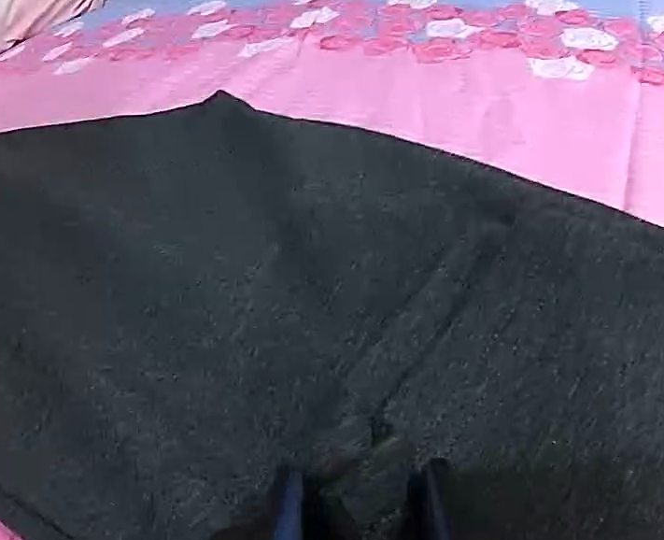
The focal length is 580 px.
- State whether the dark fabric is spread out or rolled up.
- Spread out, with some creases
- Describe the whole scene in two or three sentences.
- A large piece of dark grey or black fabric fills most of the view, with a few creases and a small raised peak along its far edge. It lies on a pink cloth that has a band of pink and white shapes on blue along the far side. Blurry dark gripper fingers show at the bottom edge.
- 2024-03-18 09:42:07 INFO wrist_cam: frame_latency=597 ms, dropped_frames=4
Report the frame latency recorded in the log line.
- The recorded frame latency is 597 ms.
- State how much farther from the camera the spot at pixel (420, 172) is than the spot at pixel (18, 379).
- 0.033 meters.
